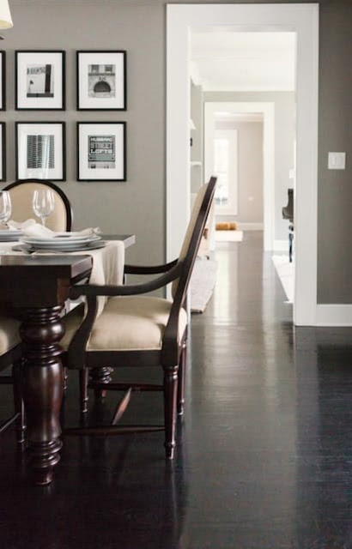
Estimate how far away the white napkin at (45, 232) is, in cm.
294.1
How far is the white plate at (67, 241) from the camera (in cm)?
261.1
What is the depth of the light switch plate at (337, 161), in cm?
517.6
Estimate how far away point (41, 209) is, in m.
2.879
